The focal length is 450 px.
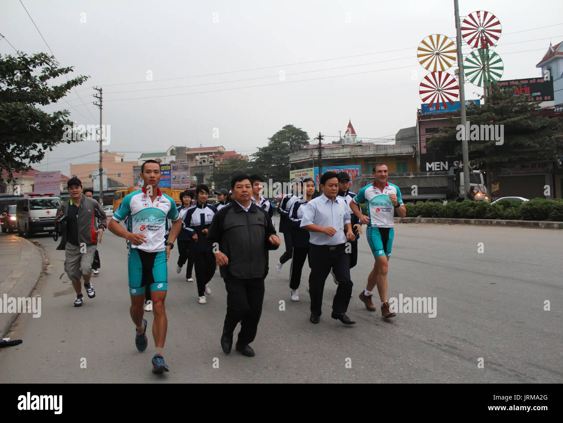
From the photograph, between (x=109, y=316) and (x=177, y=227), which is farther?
(x=109, y=316)

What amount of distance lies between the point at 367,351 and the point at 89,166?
265 ft

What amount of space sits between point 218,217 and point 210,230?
5.9 inches

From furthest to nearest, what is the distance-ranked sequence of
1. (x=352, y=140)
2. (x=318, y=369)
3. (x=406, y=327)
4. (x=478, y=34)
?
(x=352, y=140) > (x=478, y=34) > (x=406, y=327) > (x=318, y=369)

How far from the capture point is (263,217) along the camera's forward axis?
176 inches

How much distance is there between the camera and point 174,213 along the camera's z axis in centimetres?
448

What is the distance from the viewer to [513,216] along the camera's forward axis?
16355 mm

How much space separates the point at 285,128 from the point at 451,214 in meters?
38.6

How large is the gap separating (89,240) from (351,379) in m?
4.93

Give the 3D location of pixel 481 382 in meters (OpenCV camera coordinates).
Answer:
(1.56, 1.33, 3.53)

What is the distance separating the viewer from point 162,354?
445 cm

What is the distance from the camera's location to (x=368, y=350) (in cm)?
436

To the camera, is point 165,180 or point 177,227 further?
point 165,180

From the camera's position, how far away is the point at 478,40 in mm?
26722

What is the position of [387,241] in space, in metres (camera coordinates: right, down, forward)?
(1.33, 0.37, 5.65)

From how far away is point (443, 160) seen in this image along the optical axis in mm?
38061

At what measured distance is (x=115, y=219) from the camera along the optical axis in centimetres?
425

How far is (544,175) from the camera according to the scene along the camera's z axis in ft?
112

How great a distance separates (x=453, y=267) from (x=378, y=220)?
3.88 meters

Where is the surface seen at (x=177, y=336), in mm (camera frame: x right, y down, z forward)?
(-1176, 1403, 5104)

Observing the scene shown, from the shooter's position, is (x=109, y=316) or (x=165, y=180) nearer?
(x=109, y=316)

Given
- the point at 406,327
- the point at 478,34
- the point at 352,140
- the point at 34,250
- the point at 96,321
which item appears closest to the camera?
the point at 406,327

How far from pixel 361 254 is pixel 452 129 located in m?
25.4
